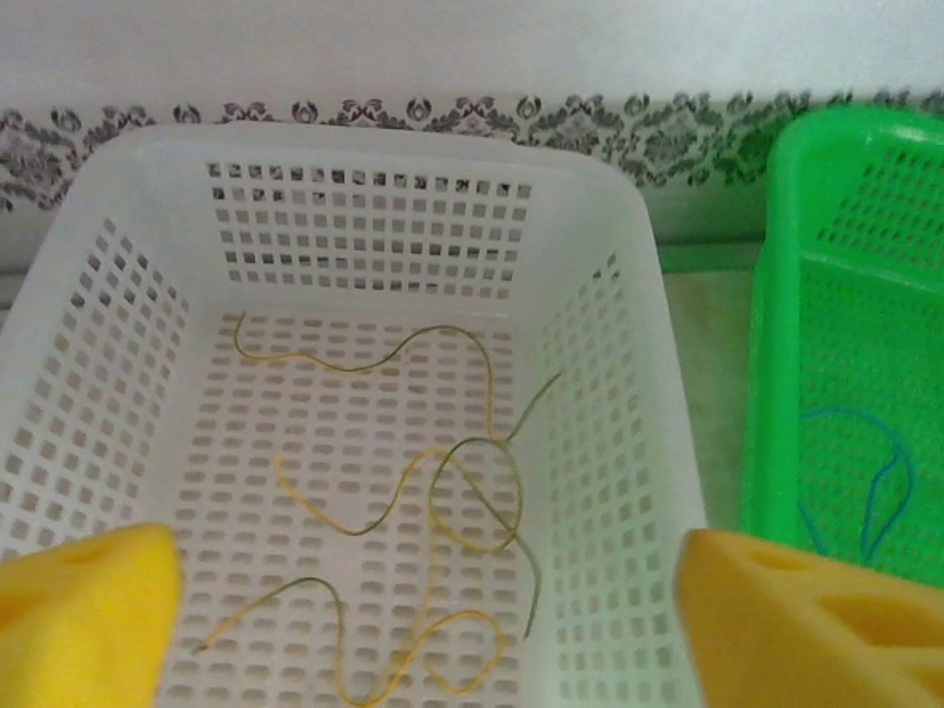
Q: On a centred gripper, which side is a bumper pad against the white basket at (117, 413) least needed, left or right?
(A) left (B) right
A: (B) right
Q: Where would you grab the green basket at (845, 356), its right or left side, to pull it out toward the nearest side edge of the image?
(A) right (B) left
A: (A) right
